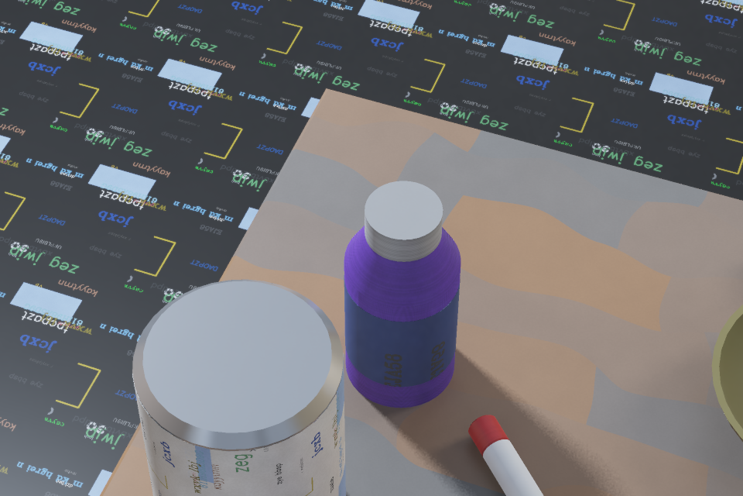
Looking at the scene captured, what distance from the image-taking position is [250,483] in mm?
612

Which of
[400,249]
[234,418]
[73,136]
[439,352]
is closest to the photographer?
[234,418]

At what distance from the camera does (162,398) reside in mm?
604

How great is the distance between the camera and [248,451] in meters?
0.597

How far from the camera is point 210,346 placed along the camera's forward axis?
2.028 feet

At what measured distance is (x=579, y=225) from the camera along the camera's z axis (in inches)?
31.50

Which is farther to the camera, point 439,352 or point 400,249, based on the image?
point 439,352

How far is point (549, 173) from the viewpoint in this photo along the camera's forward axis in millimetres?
821

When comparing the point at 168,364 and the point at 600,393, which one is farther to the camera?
the point at 600,393

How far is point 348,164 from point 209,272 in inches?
34.88

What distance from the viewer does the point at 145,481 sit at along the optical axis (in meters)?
0.712

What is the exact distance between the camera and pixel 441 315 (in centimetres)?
69.7

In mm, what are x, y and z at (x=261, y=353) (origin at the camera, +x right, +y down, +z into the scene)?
(-39, 37, 616)

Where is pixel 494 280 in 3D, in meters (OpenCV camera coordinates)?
(0.055, 0.014, 0.780)

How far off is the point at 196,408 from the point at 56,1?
1.411 meters

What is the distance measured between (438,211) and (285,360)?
0.098 m

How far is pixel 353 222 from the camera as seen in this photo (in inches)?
31.54

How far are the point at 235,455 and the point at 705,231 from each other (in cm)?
29.2

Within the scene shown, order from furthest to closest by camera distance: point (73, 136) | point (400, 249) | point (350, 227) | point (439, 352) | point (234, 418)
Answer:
1. point (73, 136)
2. point (350, 227)
3. point (439, 352)
4. point (400, 249)
5. point (234, 418)

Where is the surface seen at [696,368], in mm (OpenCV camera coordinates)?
(138, 51, 749)

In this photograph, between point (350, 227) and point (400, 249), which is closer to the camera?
point (400, 249)

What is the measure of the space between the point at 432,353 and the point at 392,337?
22 mm

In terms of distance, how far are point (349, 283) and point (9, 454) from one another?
937 mm
